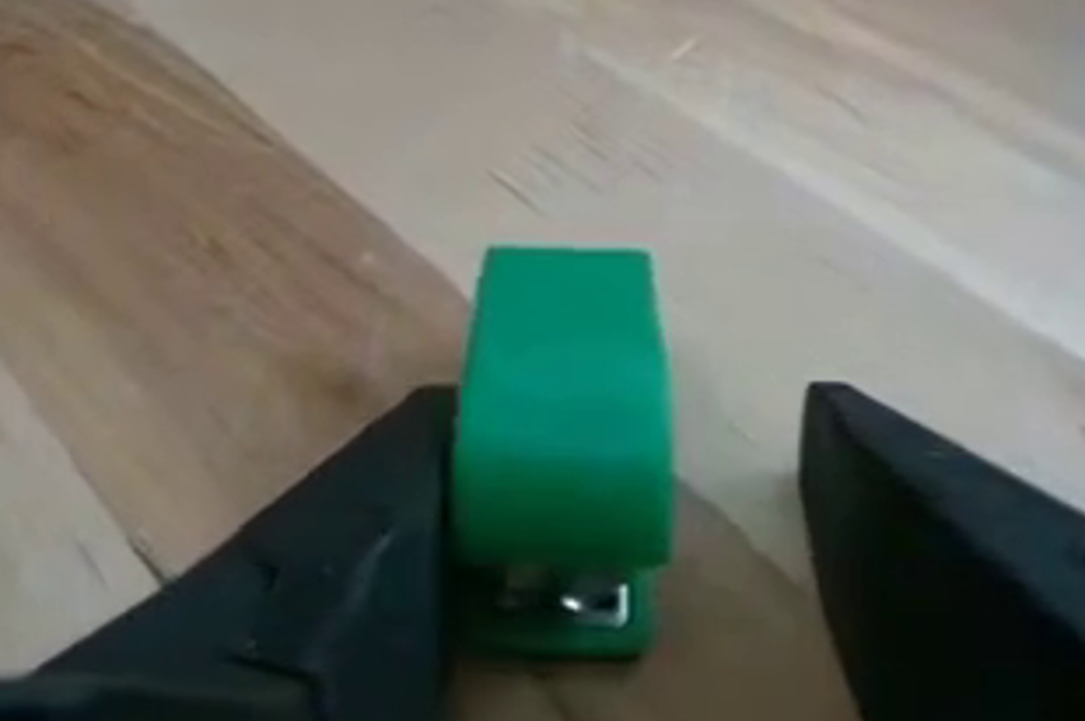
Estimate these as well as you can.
### width of the green stapler at (561, 439)? (Unit: meters) Answer in a sentence.
The estimated width of the green stapler at (561, 439) is 0.017 meters.

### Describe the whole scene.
A green stapler sits on a wooden surface with light and brown bands. Two dark gripper fingers reach in from the bottom, one on each side of it. The image is a bit blurry.

### Give me the longest visible dimension of the green stapler at (561, 439). (Unit: meters) Answer in a sentence.
The longest measurement of the green stapler at (561, 439) is around 0.036 meters.

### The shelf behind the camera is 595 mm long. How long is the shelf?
595 mm

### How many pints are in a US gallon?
There are 8 US pints in a US gallon.

### what depth is the green stapler at (561, 439) at
(Unit: meters) Answer in a sentence.
From the lens, the green stapler at (561, 439) is about 0.087 meters away.

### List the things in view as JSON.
["green stapler", "two dark gripper fingers", "wooden surface"]

